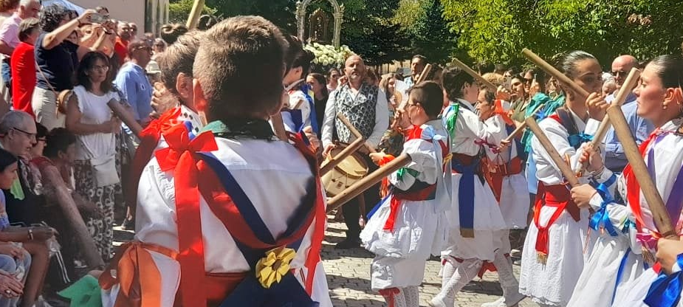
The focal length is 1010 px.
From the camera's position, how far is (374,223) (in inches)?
269

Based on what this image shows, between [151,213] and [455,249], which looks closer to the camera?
[151,213]

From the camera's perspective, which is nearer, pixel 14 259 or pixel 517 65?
pixel 14 259

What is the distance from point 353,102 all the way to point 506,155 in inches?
119

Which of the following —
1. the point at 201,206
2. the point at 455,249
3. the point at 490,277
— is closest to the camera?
the point at 201,206

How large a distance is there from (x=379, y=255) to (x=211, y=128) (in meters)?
3.96

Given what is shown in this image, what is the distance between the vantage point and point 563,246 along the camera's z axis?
17.9ft

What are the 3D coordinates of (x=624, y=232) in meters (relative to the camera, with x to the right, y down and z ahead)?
(1.12, 0.31, 3.95)

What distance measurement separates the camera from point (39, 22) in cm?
880

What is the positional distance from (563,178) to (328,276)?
3.89 metres

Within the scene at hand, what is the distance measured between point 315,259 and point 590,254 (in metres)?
2.46

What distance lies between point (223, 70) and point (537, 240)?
329 cm

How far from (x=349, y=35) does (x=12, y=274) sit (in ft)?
141

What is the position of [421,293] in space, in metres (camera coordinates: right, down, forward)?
(0.71, 1.23, 8.86)

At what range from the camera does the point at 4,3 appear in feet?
32.4

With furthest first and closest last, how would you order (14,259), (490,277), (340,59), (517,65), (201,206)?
(517,65) → (340,59) → (490,277) → (14,259) → (201,206)

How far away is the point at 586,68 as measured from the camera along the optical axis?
6.11 m

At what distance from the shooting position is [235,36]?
2.83 m

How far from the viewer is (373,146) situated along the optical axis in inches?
422

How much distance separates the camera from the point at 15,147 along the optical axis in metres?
7.18

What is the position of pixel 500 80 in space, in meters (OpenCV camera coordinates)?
(1.99, -0.91, 12.48)

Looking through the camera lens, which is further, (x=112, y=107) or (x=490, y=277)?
(x=490, y=277)

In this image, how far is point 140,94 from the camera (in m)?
9.09
